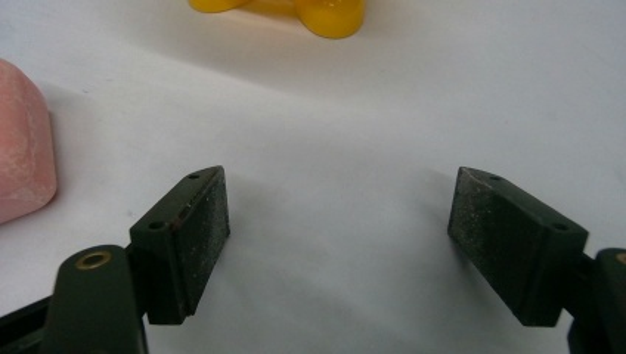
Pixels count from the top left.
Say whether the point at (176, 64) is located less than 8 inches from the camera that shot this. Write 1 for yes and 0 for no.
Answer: 1
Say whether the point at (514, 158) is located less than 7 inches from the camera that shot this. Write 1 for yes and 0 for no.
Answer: 1
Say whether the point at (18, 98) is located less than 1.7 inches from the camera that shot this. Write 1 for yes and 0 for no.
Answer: 0
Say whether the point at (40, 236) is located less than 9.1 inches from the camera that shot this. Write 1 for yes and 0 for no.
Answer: 1
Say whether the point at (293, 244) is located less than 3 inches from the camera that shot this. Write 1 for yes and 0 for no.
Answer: 0
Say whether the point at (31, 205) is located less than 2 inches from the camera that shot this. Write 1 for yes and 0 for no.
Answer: 0
